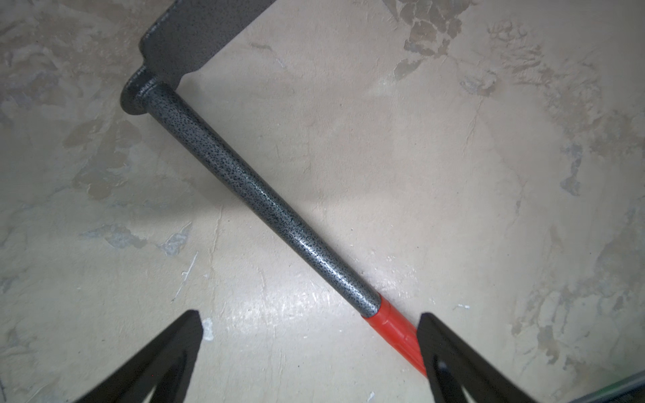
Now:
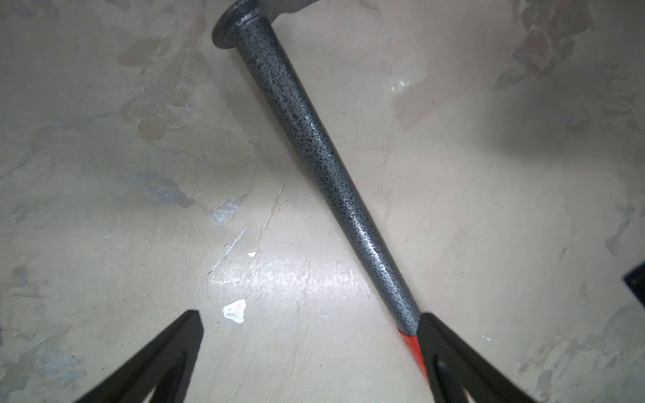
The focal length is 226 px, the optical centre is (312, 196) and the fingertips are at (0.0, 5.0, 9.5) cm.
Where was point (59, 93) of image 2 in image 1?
[22, 182]
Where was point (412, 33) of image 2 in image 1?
[304, 55]
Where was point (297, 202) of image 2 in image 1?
[238, 220]
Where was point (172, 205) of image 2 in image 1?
[129, 248]
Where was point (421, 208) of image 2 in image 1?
[356, 198]
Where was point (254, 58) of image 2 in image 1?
[159, 116]
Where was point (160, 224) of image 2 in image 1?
[122, 267]
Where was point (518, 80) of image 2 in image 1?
[415, 66]
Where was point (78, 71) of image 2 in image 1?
[34, 161]
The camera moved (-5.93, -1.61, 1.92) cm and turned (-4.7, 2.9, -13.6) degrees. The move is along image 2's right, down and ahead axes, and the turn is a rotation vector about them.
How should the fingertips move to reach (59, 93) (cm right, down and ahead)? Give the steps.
In image 1: (22, 182)
Lens distortion: small
With the camera's turn undone = (22, 182) rotated by (4.7, -2.9, 13.6) degrees = (-2, 86)
Parallax in x = -2 - 59 = -61 px
Pixels from centre = -2 - 312 = -314 px
Depth = (focal length · move right - pixels from centre · move ahead) / parallax = (226 · (-5.93) - (-314) · 1.92) / (-61) = (-1340.18 - (-602.88)) / (-61) = -737.3 / (-61) = 12.1 cm
Right of the camera ≈ -13.7 cm
Down from the camera ≈ -5.2 cm
From the fingertips = (right, down, depth) - fingertips = (-13.7, -5.2, 12.1) - (0.0, 5.0, 9.5) = (-13.7, -10.2, 2.6) cm
Would the fingertips close on that exact spot? no
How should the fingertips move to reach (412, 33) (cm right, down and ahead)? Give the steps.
In image 1: (304, 55)
Lens distortion: small
With the camera's turn undone = (304, 55) rotated by (4.7, -2.9, 13.6) degrees = (329, 29)
Parallax in x = 329 - 412 = -83 px
Pixels from centre = 329 - 312 = 17 px
Depth = (focal length · move right - pixels from centre · move ahead) / parallax = (226 · (-5.93) - 17 · 1.92) / (-83) = (-1340.18 - 32.64) / (-83) = -1372.82 / (-83) = 16.5 cm
Right of the camera ≈ 7.3 cm
Down from the camera ≈ -11.2 cm
From the fingertips = (right, down, depth) - fingertips = (7.3, -11.2, 16.5) - (0.0, 5.0, 9.5) = (7.3, -16.2, 7.0) cm
Would the fingertips close on that exact spot? no
